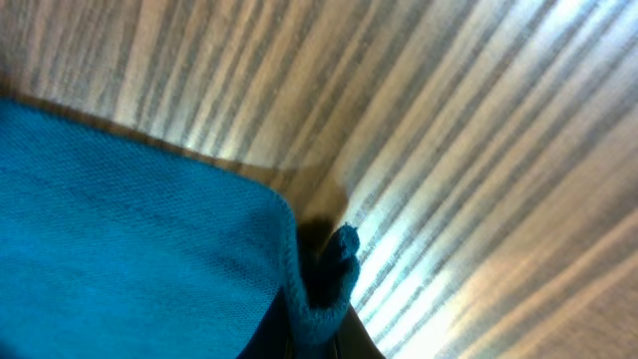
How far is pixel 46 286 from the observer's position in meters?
0.100

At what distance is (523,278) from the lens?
0.321 feet

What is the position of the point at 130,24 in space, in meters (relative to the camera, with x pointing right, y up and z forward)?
(-0.039, 0.033, 0.068)

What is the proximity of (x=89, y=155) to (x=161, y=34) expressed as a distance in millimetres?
35

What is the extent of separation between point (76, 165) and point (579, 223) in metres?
0.134

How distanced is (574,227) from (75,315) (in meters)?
0.157

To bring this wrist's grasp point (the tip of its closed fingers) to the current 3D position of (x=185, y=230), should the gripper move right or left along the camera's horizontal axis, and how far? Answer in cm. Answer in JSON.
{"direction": "left", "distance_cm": 3.5}

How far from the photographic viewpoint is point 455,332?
0.108 meters

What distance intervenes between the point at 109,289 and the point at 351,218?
0.078 metres

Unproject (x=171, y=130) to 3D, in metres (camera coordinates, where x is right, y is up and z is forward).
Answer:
(-0.035, 0.012, 0.078)

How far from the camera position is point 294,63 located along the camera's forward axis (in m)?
0.071

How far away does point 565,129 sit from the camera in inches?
3.04

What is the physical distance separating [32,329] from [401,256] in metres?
0.128

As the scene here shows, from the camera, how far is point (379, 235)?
91 mm

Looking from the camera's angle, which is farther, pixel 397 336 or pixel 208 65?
pixel 397 336

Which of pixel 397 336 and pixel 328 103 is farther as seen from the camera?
pixel 397 336

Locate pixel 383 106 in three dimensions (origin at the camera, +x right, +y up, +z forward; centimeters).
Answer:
(1.6, 1.7, 7.5)

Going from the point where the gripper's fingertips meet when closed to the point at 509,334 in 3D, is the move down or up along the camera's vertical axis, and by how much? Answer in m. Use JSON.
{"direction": "down", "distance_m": 0.018}

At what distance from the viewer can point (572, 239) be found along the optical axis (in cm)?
9.1

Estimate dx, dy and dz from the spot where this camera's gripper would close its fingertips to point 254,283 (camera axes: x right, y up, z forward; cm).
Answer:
(-1.8, 0.4, 0.2)

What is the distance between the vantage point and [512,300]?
4.01 inches

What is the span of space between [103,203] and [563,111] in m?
0.116

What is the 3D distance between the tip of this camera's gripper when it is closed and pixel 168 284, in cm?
4.5

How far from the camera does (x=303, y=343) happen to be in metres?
0.063
